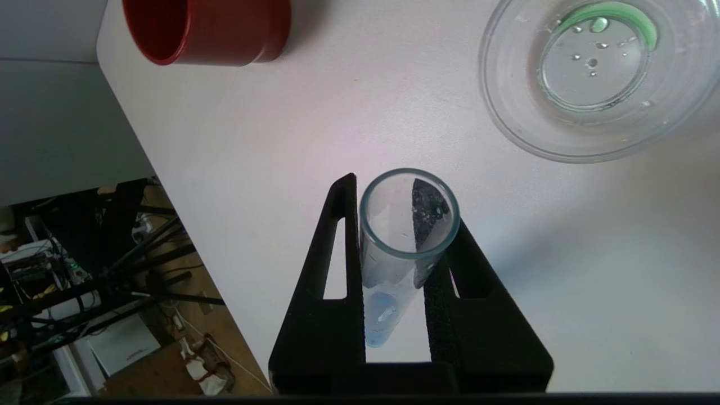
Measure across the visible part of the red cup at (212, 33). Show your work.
Actual size ≈ 11.1 cm
Opposite edges: (130, 33), (289, 33)
Apparent size = 289 − 130 = 159 px
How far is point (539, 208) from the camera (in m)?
0.214
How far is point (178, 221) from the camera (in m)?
1.315
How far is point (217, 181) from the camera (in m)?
0.395
